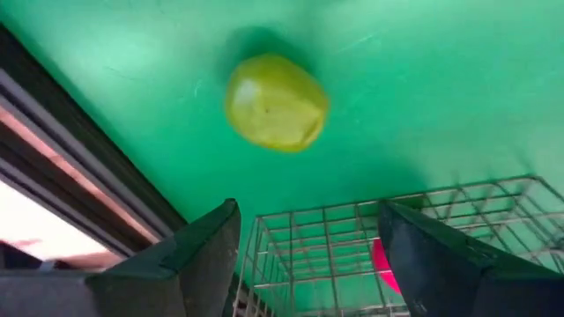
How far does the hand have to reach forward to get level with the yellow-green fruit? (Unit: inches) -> about 1.2in
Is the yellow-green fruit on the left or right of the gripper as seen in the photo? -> left
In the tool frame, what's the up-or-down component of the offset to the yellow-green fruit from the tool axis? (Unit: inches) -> 1.4in up
